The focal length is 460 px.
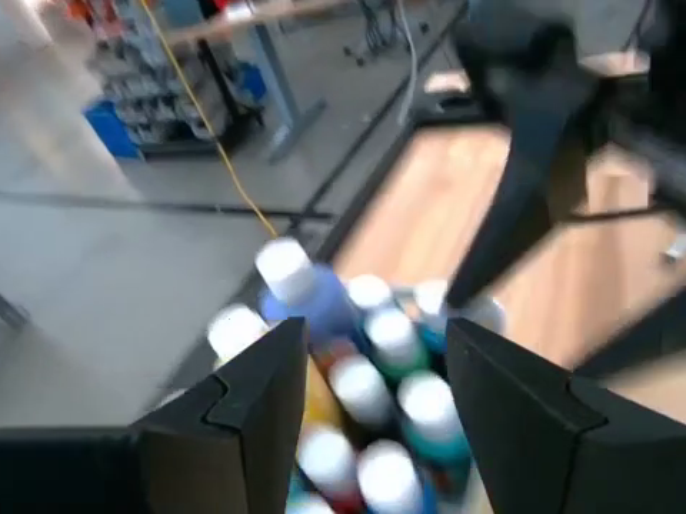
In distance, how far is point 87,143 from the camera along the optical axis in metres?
4.047

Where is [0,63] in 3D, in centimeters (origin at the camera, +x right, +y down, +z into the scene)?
(-407.2, -230.4, 540.5)

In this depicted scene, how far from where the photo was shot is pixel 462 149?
599 mm

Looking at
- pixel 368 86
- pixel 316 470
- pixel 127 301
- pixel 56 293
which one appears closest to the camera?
pixel 316 470

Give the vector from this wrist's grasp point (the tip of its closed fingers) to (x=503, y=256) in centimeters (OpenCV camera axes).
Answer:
(4.7, -2.0, 5.1)

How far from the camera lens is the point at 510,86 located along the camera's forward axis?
0.533 ft

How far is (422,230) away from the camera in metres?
0.503

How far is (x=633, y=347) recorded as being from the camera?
125 mm

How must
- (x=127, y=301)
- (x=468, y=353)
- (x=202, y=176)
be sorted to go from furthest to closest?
(x=202, y=176), (x=127, y=301), (x=468, y=353)

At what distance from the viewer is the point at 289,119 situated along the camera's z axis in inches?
112.51

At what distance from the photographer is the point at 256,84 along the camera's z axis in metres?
3.268

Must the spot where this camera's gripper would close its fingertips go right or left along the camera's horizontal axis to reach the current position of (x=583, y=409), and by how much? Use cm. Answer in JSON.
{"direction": "right", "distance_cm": 2.4}

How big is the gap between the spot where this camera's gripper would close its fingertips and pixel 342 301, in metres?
0.162

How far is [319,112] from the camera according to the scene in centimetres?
303.7

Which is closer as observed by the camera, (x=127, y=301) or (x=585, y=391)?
(x=585, y=391)

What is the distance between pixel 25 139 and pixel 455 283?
583.6 cm

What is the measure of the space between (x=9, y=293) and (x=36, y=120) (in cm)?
359.4

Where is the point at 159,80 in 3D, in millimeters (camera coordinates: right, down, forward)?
(-1078, -1036, 2693)

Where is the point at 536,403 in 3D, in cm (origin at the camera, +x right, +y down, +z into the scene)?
(2.8, 2.1, 6.7)

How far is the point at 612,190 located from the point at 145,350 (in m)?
1.762

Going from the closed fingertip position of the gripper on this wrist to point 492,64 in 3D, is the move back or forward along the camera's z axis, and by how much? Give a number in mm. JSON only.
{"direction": "forward", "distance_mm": 56}

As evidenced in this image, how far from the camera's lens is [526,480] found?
0.071 m

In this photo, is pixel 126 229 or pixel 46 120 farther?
pixel 46 120

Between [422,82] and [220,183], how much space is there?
55.52 inches

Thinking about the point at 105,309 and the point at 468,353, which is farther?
the point at 105,309

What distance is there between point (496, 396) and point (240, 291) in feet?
6.172

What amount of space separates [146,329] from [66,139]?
10.968 feet
